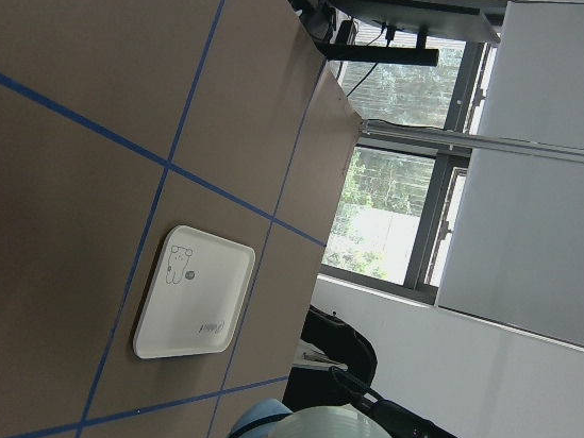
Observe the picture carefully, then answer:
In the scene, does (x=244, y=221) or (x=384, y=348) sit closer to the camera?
(x=244, y=221)

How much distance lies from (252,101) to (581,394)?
205.7 cm

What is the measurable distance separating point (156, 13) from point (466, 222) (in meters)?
2.179

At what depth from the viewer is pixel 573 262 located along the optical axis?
2310 millimetres

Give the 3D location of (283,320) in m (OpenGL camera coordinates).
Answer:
(-0.022, -0.268, -1.299)

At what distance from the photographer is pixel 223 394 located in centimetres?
108.5

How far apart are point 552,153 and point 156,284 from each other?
3.474ft

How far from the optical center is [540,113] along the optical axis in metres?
2.576

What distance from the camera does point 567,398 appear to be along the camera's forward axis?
84.81 inches

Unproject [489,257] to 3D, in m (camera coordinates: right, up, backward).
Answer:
(0.986, -0.194, -2.457)

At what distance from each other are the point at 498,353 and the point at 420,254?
66.6 cm

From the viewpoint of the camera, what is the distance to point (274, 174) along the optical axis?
1072mm

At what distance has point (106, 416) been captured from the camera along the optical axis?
75.0 cm

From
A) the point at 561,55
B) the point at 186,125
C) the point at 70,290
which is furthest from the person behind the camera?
the point at 561,55

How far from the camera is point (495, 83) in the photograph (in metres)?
2.696

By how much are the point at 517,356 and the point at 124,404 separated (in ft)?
6.559

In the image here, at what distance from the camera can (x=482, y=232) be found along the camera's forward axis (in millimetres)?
2495

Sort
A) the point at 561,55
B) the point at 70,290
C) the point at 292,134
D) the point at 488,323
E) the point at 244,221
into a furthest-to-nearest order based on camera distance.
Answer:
the point at 561,55
the point at 488,323
the point at 292,134
the point at 244,221
the point at 70,290

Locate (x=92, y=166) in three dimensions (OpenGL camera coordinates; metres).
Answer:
(-0.251, 0.066, -0.622)

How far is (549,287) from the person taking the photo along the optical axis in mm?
2327

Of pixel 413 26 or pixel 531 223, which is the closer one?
pixel 413 26

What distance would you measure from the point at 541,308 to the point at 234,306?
1.845 meters

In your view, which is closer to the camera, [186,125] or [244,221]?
[186,125]
